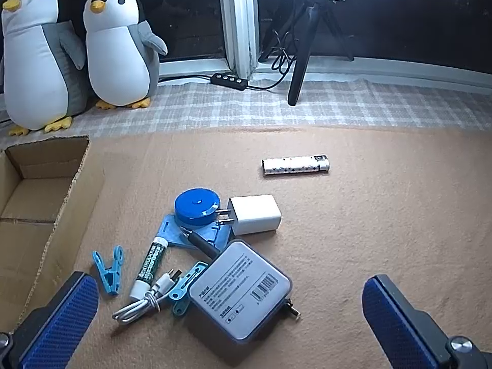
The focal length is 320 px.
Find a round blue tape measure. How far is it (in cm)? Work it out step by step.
Position in the image: (194, 207)
Edges: (174, 207), (219, 207)
Size in pixels = 219 − 174 = 45 px
Real size ≈ 4.8 cm
Depth = focal length × real size / size in pixels = 320 × 4.8 / 45 = 34.1 cm
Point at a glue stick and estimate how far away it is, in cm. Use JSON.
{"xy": [157, 248], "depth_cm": 30.2}
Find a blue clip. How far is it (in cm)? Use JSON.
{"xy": [180, 294], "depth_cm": 25.4}
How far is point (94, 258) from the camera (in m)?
0.294
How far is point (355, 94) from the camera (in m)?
0.499
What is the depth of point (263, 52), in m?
0.544
